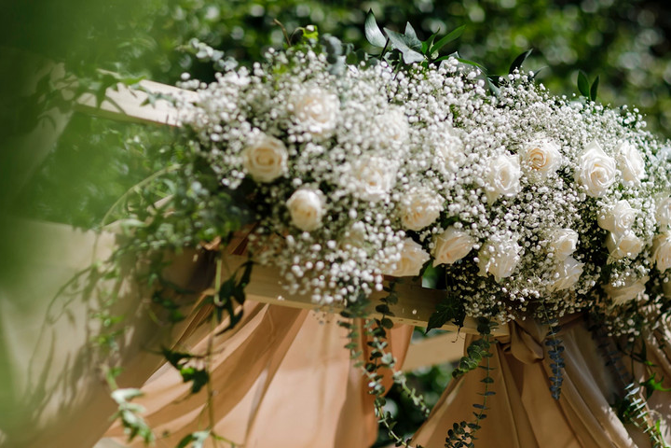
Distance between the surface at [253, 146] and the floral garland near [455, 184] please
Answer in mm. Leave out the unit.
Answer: 238
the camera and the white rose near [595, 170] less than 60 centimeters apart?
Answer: no
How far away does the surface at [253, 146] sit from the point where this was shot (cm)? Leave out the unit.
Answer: 96.1
